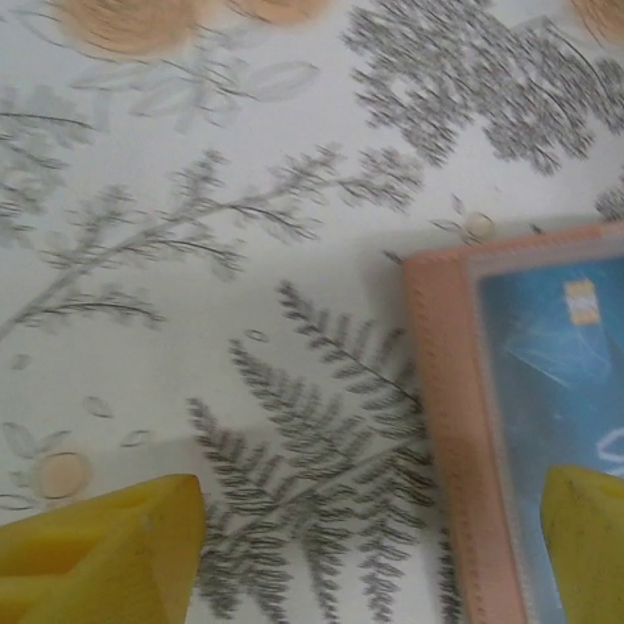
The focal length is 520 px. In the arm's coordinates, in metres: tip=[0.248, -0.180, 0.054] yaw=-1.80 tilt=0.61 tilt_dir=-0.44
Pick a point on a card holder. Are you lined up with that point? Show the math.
Card holder: pixel (612, 347)
Going straight down, the gripper lands at: (350, 462)
Gap right in the picture ≈ 0.068 m
Gap up in the picture ≈ 0.028 m
Picture right, in the arm's axes = (cos(yaw), sin(yaw)) = (cos(-1.80), sin(-1.80)) = (-0.227, -0.974)
Picture up, in the arm's axes = (-sin(yaw), cos(yaw)) = (0.974, -0.227)
Move = gap right * picture right + gap up * picture up = 0.068 * (-0.227, -0.974) + 0.028 * (0.974, -0.227) = (0.012, -0.073) m
Goal = tip + move = (0.248, -0.180) + (0.012, -0.073) = (0.260, -0.253) m
Distance to move = sqrt(0.012^2 + (-0.073)^2) = 0.074 m
Lined up (within 0.02 m)? 0.074 >= 0.02, so no
